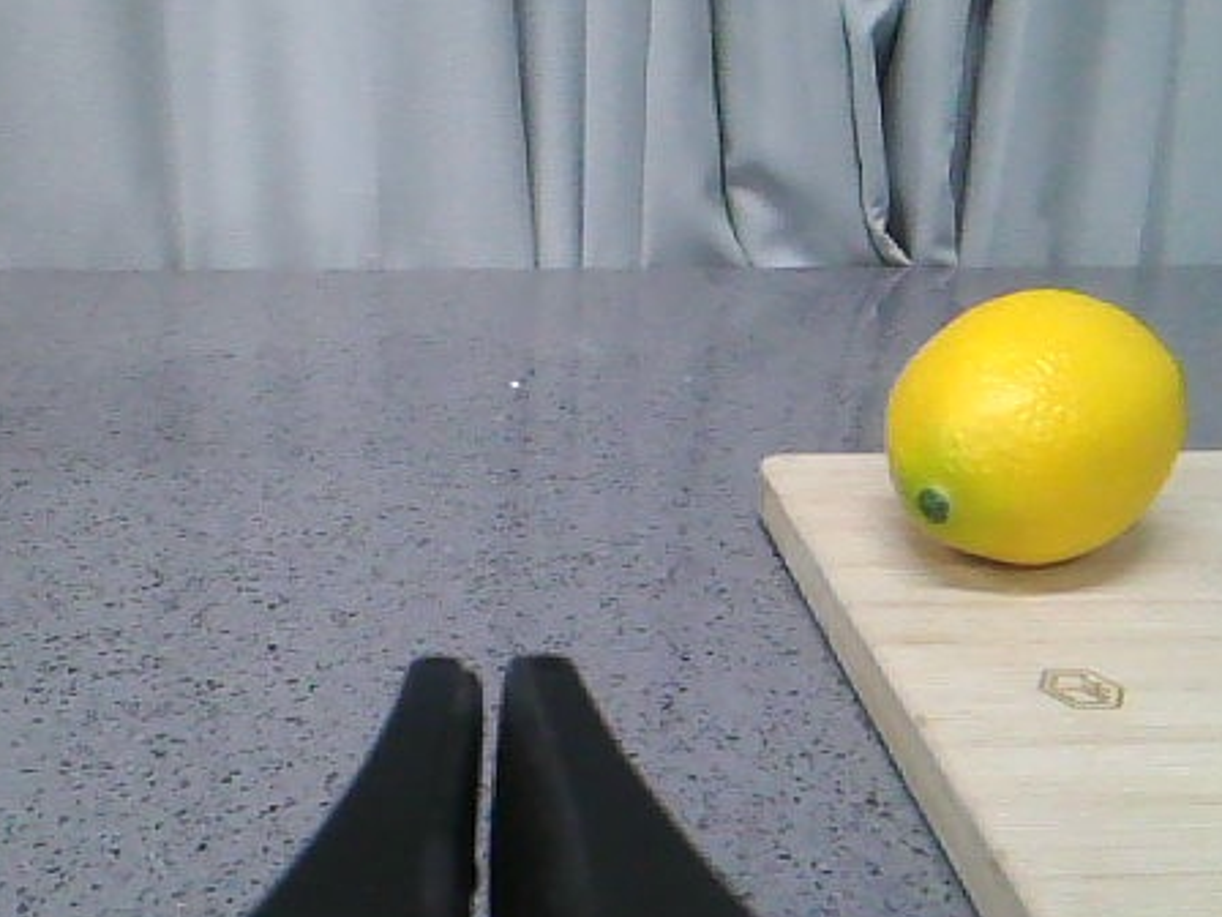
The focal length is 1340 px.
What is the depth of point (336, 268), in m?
0.75
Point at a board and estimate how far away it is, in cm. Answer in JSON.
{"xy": [1125, 727], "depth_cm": 28.1}
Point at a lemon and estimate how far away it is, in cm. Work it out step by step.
Pixel: (1040, 413)
Edges: (887, 427), (1185, 427)
Apparent size = 1185 − 887 = 298 px
Physical size ≈ 7.1 cm
Depth = focal length × physical size ÷ apparent size = 1340 × 7.1 ÷ 298 = 31.9 cm
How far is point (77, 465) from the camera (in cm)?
46.9
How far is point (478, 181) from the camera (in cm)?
73.2
